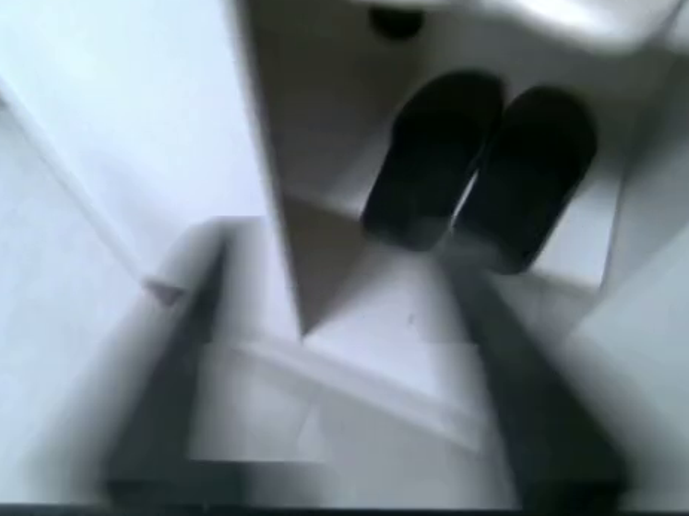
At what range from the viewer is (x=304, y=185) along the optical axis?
0.47 m

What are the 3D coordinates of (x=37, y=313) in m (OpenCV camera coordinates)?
(-0.541, 0.097, 0.815)

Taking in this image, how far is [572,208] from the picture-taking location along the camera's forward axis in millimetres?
415

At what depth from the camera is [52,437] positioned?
0.72 metres

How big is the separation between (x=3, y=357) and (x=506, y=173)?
2.720ft

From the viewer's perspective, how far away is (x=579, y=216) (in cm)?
41.3

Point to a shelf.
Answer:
[584,250]

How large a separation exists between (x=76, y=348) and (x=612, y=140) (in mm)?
794

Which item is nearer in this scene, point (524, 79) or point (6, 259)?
point (524, 79)

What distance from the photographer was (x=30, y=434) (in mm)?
718

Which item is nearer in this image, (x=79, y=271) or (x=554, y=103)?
(x=554, y=103)

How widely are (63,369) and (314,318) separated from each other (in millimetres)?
443

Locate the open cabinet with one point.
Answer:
[130,110]

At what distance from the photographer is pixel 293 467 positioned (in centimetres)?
67.3

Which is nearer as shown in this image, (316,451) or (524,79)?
(524,79)

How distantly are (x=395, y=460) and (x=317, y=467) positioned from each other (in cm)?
10.6

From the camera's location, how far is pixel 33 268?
2.831ft

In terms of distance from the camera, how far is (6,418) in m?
0.73

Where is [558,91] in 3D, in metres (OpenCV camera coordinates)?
(0.184, -0.144, 0.436)
